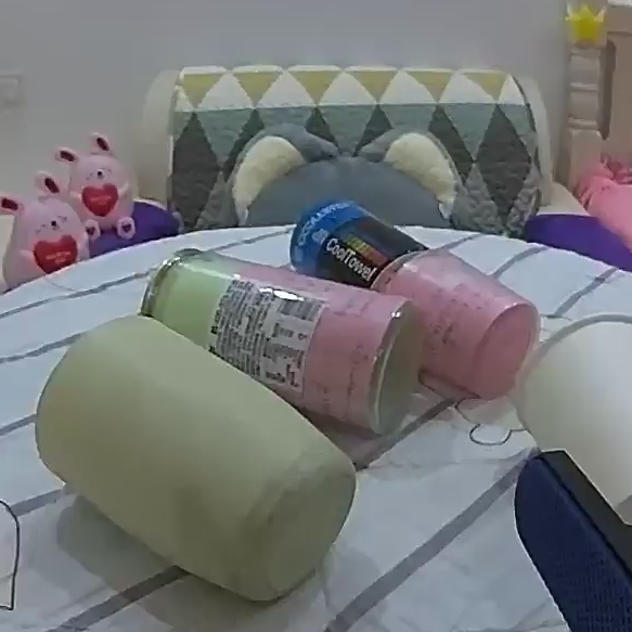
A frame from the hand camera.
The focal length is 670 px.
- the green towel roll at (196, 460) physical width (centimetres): 7
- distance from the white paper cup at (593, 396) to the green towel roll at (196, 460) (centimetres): 15
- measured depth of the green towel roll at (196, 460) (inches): 8
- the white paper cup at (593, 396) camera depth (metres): 0.22
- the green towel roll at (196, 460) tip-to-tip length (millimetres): 117
